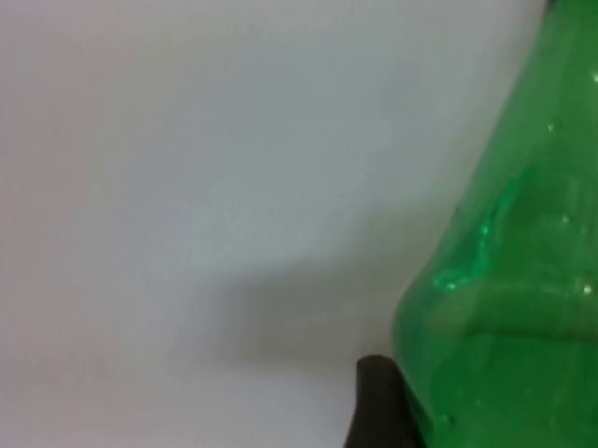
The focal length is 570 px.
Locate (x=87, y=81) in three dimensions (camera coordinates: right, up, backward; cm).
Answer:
(-4.0, 3.1, -11.0)

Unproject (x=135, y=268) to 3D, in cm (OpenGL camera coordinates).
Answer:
(-3.4, -0.6, -12.1)

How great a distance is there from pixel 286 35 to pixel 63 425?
3.84 inches

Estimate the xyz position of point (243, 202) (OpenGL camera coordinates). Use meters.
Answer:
(-0.011, 0.008, -0.114)

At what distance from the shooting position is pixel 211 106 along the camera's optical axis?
0.112 m

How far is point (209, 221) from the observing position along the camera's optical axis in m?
0.117

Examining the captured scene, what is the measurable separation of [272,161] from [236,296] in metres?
0.030

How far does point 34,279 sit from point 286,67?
0.069 metres

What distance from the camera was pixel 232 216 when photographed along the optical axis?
0.117 meters

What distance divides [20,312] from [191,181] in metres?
0.047

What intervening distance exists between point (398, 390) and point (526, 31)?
0.226 ft

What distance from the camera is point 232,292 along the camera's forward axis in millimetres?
119

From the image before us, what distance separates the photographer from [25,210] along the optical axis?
0.386ft

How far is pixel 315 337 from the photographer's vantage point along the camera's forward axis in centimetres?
12.1

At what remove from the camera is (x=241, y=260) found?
0.118m

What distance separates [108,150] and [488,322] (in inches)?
3.29

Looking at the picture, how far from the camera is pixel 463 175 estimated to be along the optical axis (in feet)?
0.371

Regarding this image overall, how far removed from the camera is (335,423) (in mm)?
126
